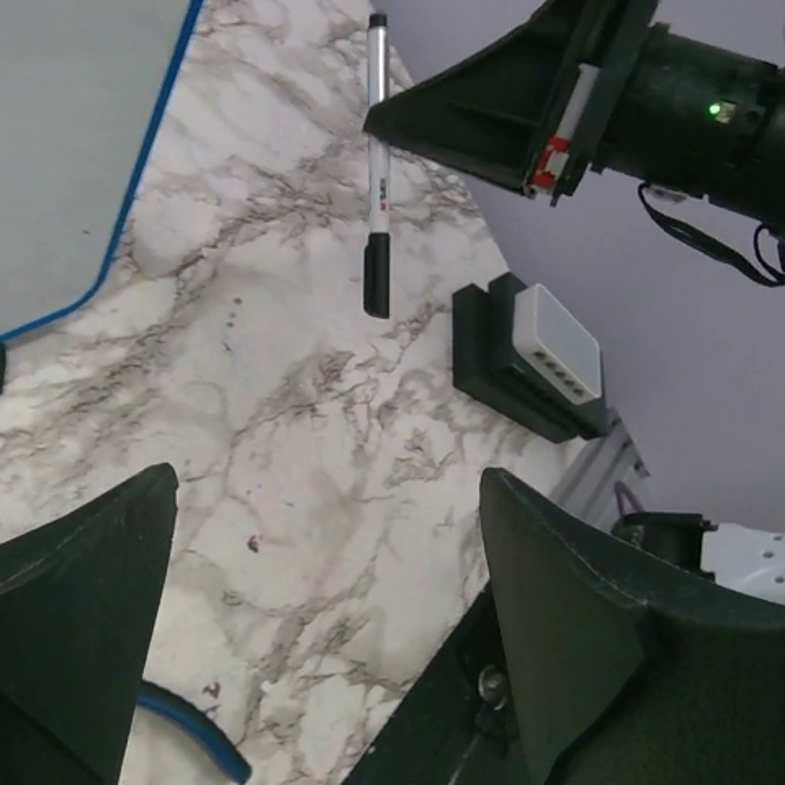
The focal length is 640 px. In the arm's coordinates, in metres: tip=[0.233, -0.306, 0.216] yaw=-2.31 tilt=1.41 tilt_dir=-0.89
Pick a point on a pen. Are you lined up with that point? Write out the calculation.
Pen: pixel (376, 252)
Spot straight below the gripper: (31, 597)
Gap right in the image: about 0.079 m
Gap up in the image: about 0.152 m
Image right, in the arm's axes = (cos(yaw), sin(yaw)) = (cos(-2.31), sin(-2.31)) = (-0.674, -0.739)
Image up, in the arm's axes = (-sin(yaw), cos(yaw)) = (0.739, -0.674)
Move = gap right * image right + gap up * image up = 0.079 * (-0.674, -0.739) + 0.152 * (0.739, -0.674) = (0.059, -0.161) m
Goal = tip + move = (0.233, -0.306) + (0.059, -0.161) = (0.292, -0.467) m
Distance to move = sqrt(0.059^2 + (-0.161)^2) = 0.171 m
Lined up (within 0.02 m)? 0.171 >= 0.02, so no
